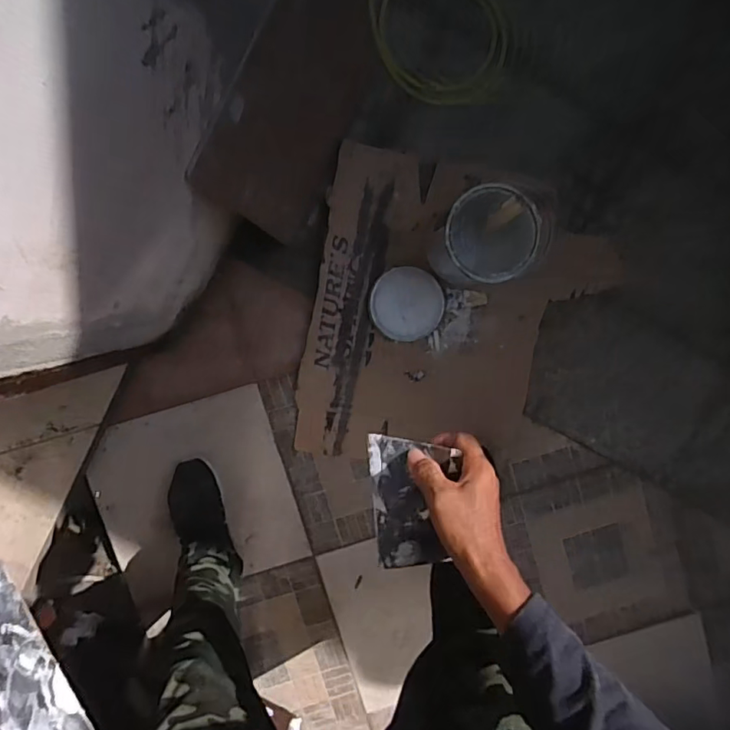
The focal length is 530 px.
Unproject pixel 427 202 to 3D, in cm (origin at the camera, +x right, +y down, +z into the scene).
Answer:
(13.3, -34.5, 112.0)

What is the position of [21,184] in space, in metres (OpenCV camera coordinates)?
(-0.250, -0.131, 0.384)

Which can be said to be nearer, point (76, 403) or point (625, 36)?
point (76, 403)

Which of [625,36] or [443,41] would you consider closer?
[443,41]

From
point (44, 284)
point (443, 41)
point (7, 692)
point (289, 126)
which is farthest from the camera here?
point (443, 41)

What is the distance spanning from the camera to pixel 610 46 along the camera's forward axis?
1257 millimetres

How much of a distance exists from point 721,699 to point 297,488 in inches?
48.64

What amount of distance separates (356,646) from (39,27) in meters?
1.287

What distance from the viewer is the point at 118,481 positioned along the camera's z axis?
1.176 meters

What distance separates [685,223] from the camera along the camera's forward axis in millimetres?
1190

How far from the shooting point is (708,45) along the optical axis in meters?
1.109

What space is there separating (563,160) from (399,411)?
65.3 centimetres

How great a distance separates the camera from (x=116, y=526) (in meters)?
1.196

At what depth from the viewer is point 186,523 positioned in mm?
1105

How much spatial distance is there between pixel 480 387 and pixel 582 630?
2.287 feet

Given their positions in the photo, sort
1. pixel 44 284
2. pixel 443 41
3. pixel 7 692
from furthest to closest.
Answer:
1. pixel 443 41
2. pixel 44 284
3. pixel 7 692

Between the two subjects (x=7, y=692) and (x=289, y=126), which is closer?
(x=7, y=692)

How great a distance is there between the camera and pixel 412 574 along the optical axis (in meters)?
1.220

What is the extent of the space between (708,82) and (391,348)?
88.2cm

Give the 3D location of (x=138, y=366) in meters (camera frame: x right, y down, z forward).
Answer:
(-0.471, 0.004, 1.096)

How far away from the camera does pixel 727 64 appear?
109.0 centimetres

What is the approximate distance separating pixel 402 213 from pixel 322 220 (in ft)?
0.571

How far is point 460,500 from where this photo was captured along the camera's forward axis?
47.1 cm
